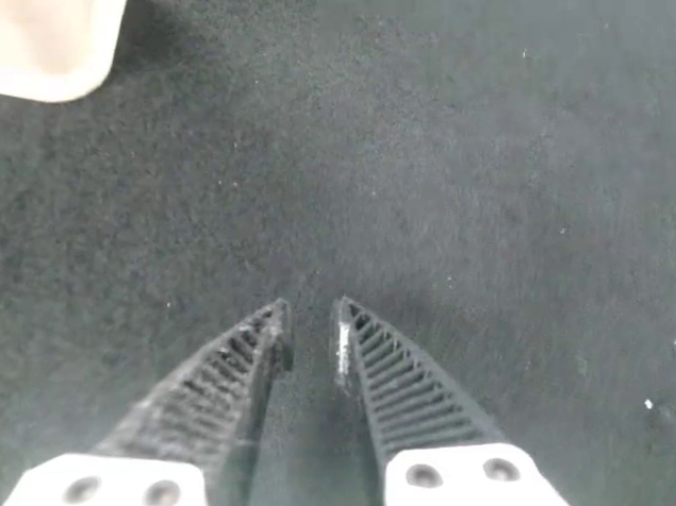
Is it the spot at pixel (52, 249) or the spot at pixel (584, 263) that's farther from the camera?
the spot at pixel (584, 263)
Is it the spot at pixel (17, 298) or the spot at pixel (390, 166) that's farther from the camera?
the spot at pixel (390, 166)
Depth of the spot at pixel (196, 213) from the viewer?
16.0 cm
Looking at this photo, what's the depth of the spot at pixel (240, 214)?
16.3 cm
How far is the spot at pixel (584, 263) located from the spot at pixel (52, 249)?
18.8 cm
Find the real distance, not the image one, between the spot at pixel (240, 214) and the spot at pixel (17, 298).
7.0 cm
